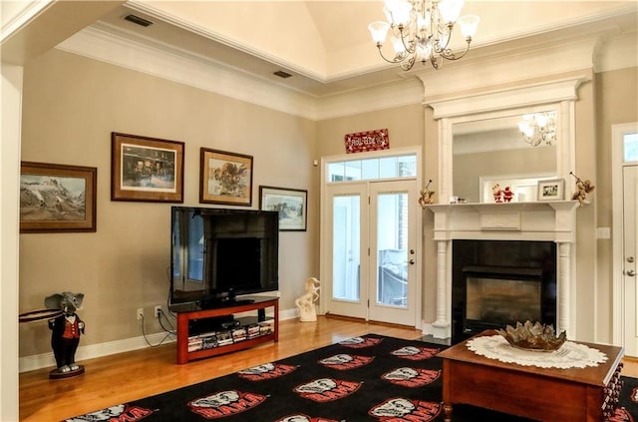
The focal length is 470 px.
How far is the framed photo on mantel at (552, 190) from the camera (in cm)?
471.5
